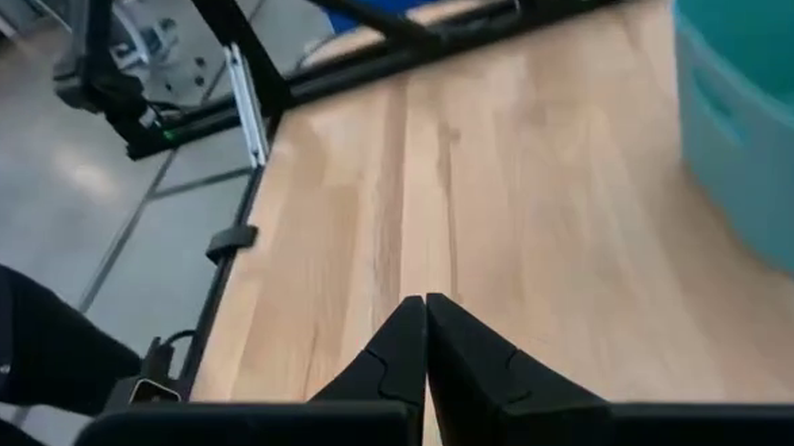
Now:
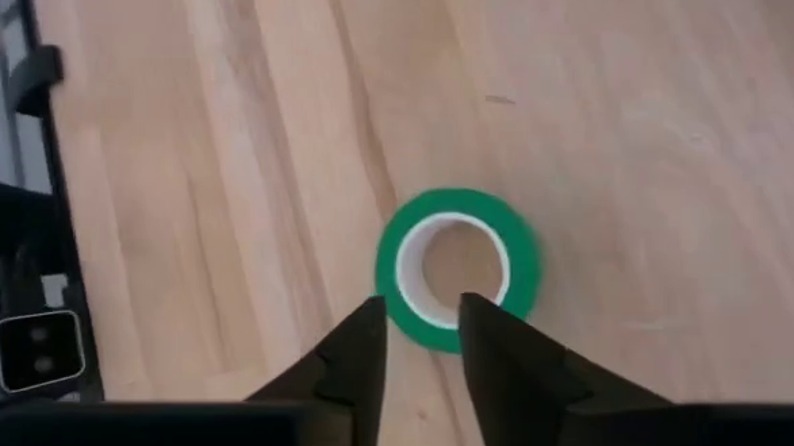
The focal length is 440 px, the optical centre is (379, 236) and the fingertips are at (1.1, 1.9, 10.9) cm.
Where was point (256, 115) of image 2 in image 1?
[380, 305]
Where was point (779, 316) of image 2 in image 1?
out of view
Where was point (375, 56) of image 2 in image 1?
[470, 280]
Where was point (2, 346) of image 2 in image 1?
[136, 394]
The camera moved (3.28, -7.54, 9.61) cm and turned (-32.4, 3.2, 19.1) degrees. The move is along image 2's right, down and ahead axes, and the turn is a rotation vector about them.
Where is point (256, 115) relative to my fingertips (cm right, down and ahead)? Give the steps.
Same point in image 1: (380, 305)
Lens distortion: small
With the camera's turn undone = (380, 305) rotated by (32.4, -3.2, -19.1) degrees = (334, 50)
Disparity in x = 334 - 256 = 78 px
Pixels from centre = 334 - 379 = -45 px
Depth = (focal length × move right - pixels from centre × move ahead) / disparity = (440 × 3.28 - (-45) × 9.61) / 78 = (1443.2 - (-432.45)) / 78 = 1875.65 / 78 = 24.0 cm
Right of the camera = (x - centre x) × depth / focal length = (256 - 379) × 24.0 / 440 = -6.7 cm
Down from the camera = (y - centre y) × depth / focal length = (115 - 236) × 24.0 / 440 = -6.6 cm
From the fingertips = (right, down, depth) - fingertips = (-6.7, -6.6, 24.0) - (1.1, 1.9, 10.9) = (-7.8, -8.5, 13.1) cm
Between the fingers? no
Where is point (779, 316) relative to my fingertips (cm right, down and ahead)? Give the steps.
Same point in image 1: out of view, so can't triangulate
Estimated depth ≈ 14.4 cm
Right of the camera ≈ 13.3 cm
Down from the camera ≈ 2.7 cm
From the fingertips = (right, down, depth) - fingertips = (13.3, 2.7, 14.4) - (1.1, 1.9, 10.9) = (12.2, 0.8, 3.5) cm
Between the fingers? no
